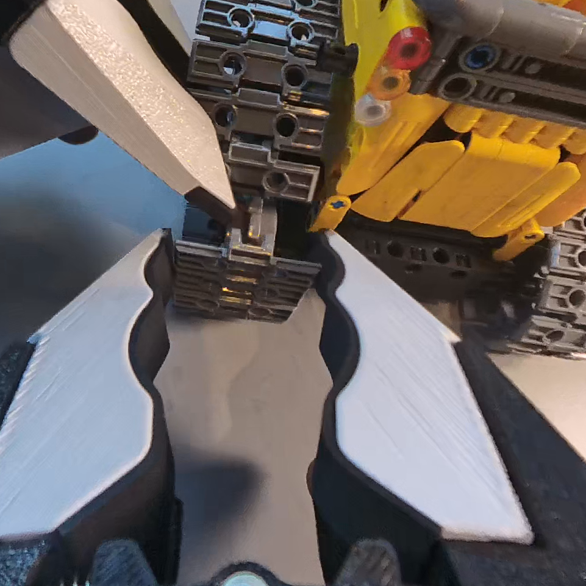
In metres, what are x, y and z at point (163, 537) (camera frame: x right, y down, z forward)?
(-0.038, 0.070, 0.141)

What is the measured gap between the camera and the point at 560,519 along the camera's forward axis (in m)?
0.067

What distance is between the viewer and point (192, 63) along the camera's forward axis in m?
0.121

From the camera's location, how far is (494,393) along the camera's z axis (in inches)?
3.38

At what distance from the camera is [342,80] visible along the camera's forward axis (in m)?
0.130

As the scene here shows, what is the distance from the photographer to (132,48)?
0.322 ft

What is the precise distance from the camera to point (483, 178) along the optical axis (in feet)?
0.428

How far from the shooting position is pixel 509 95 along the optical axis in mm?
106

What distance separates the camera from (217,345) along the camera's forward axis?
17.0cm

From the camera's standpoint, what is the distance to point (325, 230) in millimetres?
145

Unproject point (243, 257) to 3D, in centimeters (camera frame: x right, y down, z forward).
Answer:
(-1.4, -1.0, 12.9)
